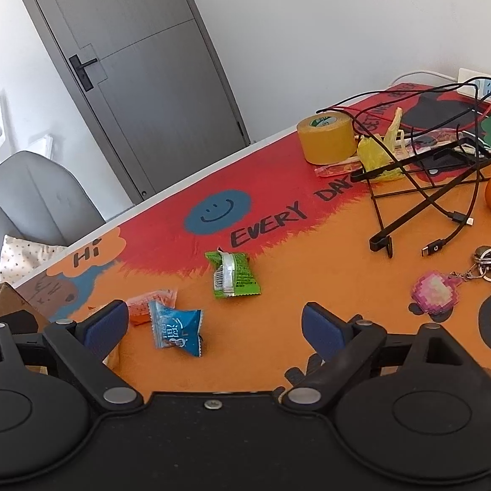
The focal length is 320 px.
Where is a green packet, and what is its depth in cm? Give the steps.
Pixel: (233, 277)
Edges: (228, 252), (238, 295)
Apparent size = √((238 − 228)² + (295 − 252)²) = 44 px
Real size ≈ 4.2 cm
Depth = focal length × real size ÷ apparent size = 320 × 4.2 ÷ 44 = 30.5 cm
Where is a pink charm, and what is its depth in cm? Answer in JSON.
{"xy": [434, 293], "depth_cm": 20.9}
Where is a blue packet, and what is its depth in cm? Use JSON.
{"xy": [174, 327], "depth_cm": 25.7}
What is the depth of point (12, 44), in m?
1.285
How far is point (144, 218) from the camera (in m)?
0.487
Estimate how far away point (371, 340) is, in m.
0.079
